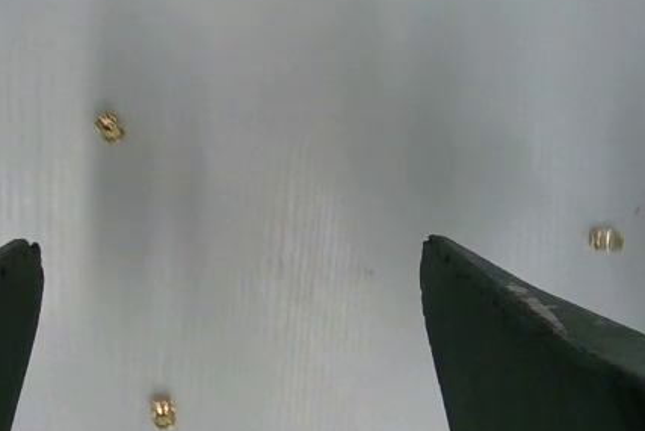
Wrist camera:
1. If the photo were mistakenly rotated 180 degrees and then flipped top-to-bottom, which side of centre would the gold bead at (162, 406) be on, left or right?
Right
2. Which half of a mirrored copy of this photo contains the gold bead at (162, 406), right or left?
Right
